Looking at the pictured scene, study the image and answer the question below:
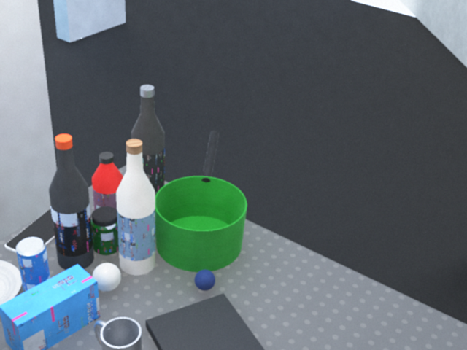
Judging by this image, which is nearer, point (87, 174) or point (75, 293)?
point (75, 293)

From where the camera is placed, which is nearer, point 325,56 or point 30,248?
point 30,248

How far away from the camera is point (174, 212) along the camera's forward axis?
1.44 m

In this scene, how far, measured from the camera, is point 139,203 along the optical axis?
3.909 ft

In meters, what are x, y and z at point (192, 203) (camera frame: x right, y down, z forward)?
(-0.097, 0.068, 1.446)

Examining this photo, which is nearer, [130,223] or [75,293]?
[75,293]

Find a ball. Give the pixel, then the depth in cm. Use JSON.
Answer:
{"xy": [204, 280], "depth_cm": 124.2}

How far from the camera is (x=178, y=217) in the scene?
4.758ft

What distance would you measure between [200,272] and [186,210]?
23.2 centimetres

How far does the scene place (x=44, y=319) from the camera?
1.08 metres

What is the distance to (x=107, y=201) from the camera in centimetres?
134.1

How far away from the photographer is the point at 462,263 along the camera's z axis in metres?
2.60

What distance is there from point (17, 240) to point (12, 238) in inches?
0.51

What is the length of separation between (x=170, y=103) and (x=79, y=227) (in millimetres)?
2449

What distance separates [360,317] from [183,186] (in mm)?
484

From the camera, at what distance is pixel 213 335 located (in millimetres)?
1144

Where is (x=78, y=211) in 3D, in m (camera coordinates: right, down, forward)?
(-0.306, 0.073, 1.214)

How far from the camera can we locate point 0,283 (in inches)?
48.91

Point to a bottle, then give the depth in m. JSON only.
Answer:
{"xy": [136, 215], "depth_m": 1.205}
